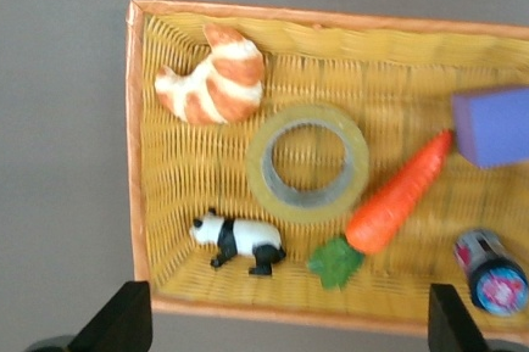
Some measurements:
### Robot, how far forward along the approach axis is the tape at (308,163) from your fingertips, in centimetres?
~31.4 centimetres

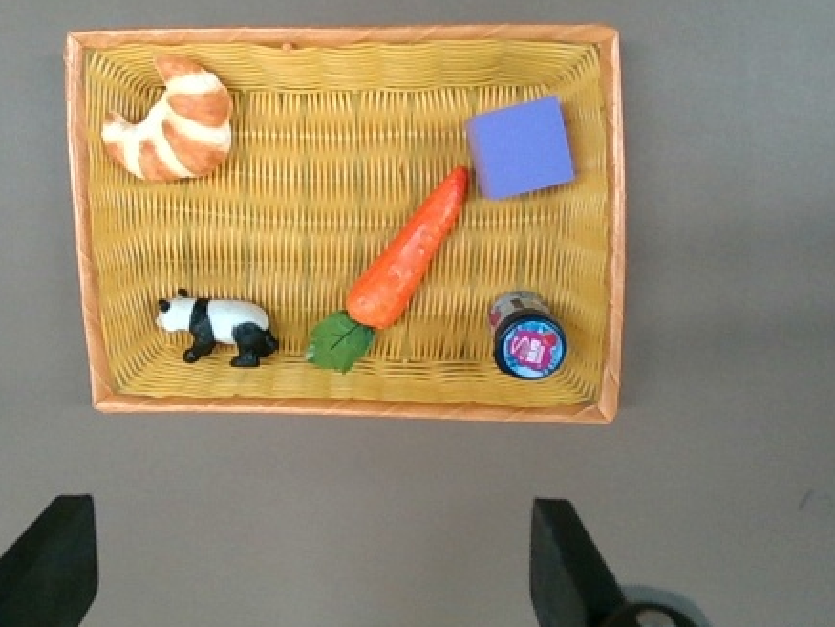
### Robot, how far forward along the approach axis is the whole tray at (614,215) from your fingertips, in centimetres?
~35.8 centimetres

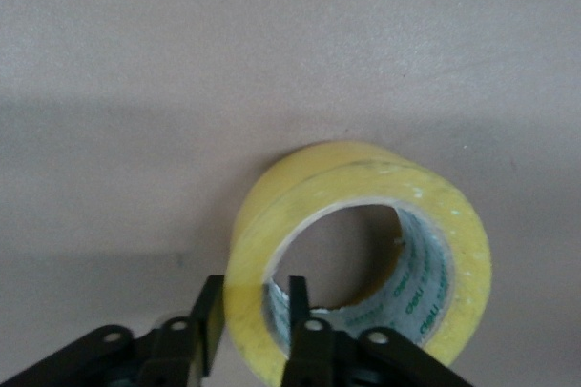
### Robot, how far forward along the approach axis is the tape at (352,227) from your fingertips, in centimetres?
~2.5 centimetres

